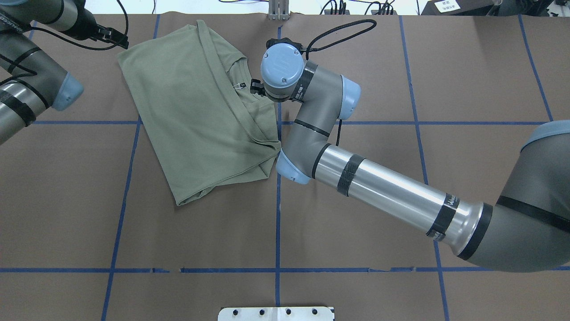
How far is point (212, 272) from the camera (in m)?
0.757
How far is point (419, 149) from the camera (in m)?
0.871
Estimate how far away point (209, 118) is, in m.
0.893
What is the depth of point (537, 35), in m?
1.028
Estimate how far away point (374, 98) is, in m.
0.934
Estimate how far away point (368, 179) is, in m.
0.534
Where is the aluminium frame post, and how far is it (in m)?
(278, 10), 0.991 m
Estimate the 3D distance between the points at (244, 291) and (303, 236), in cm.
19.3
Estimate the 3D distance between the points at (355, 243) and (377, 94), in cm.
44.5
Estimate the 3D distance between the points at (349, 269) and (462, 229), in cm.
34.9
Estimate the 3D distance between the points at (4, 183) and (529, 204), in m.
1.150
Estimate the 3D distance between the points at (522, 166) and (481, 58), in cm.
67.0
